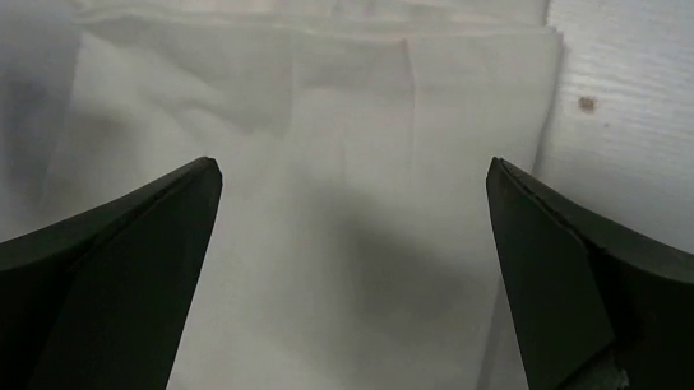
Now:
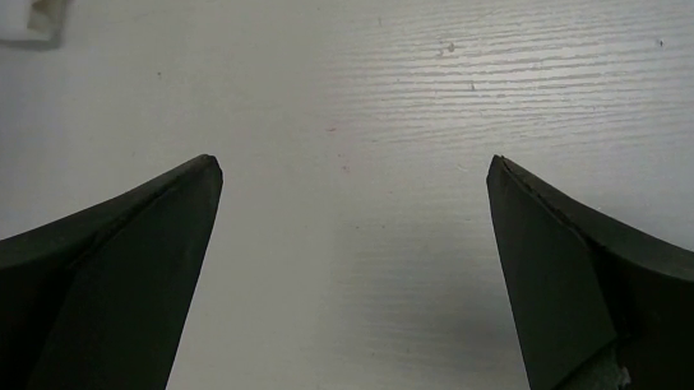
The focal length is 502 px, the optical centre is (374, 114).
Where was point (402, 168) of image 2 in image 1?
out of view
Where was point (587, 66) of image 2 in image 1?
out of view
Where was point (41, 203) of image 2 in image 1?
hidden
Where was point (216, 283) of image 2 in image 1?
out of view
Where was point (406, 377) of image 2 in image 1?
out of view
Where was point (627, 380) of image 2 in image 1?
on the gripper
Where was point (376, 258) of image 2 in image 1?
out of view
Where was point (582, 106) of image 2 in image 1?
out of view
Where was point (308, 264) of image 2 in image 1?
out of view
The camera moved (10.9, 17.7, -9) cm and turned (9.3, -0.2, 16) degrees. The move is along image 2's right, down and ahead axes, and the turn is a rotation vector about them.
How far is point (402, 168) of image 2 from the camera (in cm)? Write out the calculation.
Match in image 1: out of view, so can't triangulate
Depth ≈ 24.7 cm
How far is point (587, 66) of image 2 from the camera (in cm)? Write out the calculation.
Match in image 1: out of view, so can't triangulate
Depth ≈ 21.9 cm
